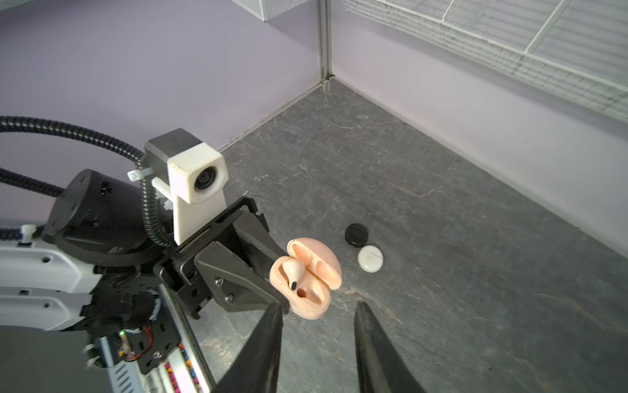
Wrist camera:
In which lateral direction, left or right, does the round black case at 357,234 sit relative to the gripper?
right
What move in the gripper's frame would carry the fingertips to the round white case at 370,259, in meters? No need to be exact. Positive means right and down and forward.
(+0.11, +0.23, +0.27)
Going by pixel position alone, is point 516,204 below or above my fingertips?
Above.
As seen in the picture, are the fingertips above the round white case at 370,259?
Nope.
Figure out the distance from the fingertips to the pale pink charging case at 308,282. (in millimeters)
68
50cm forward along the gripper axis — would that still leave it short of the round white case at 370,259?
Nope.
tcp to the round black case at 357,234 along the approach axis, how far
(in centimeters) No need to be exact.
32
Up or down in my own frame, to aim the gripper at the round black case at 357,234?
down
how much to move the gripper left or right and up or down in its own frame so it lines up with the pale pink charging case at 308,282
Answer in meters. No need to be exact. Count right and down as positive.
(-0.01, +0.04)
